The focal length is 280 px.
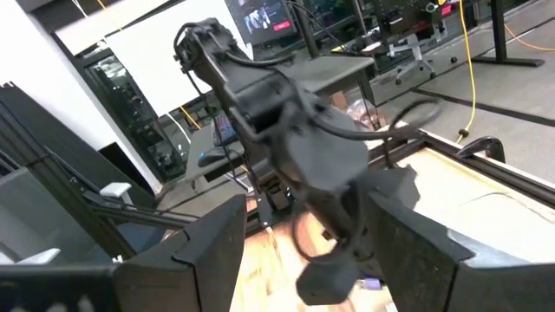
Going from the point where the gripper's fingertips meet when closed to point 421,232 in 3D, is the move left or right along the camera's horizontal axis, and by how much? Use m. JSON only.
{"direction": "right", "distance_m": 0.025}

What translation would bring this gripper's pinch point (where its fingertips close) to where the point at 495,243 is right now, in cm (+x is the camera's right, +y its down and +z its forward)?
(29.7, 10.7, 29.2)

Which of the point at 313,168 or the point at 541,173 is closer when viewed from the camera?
the point at 313,168

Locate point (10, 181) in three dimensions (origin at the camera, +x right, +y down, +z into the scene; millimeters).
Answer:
(-1410, 131, 1441)

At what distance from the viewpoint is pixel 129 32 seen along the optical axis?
2723 millimetres

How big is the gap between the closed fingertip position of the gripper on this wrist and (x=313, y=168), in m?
0.119

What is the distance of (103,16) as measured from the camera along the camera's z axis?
2.872 metres

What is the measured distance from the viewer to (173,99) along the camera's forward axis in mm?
3038

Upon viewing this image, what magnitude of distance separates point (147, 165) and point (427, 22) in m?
3.314

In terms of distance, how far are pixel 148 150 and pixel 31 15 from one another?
170.9 centimetres

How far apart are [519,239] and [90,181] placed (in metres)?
3.066

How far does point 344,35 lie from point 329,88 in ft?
9.662

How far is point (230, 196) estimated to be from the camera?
8.908 ft

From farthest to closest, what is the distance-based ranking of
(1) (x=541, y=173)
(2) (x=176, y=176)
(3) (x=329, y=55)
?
1. (2) (x=176, y=176)
2. (1) (x=541, y=173)
3. (3) (x=329, y=55)

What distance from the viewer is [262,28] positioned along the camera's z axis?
43.85 inches

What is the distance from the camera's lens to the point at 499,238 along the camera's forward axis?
1.323ft

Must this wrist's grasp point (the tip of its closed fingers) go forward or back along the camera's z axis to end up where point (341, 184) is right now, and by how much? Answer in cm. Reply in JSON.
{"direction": "forward", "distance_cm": 11.7}

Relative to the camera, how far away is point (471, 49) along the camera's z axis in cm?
340.4

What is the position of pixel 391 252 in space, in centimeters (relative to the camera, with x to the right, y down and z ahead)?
(3.3, 2.9, 8.4)

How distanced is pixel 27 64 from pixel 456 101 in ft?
13.438

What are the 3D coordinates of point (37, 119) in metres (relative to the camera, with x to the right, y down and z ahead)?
(-2.280, -0.347, 2.582)

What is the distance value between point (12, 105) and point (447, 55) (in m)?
4.634

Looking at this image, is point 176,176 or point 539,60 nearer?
point 539,60

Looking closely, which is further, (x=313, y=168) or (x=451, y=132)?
(x=451, y=132)

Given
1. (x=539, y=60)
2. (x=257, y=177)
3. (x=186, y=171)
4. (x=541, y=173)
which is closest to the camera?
(x=257, y=177)

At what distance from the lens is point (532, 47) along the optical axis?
9.184 feet

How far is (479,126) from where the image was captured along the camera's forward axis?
6.898ft
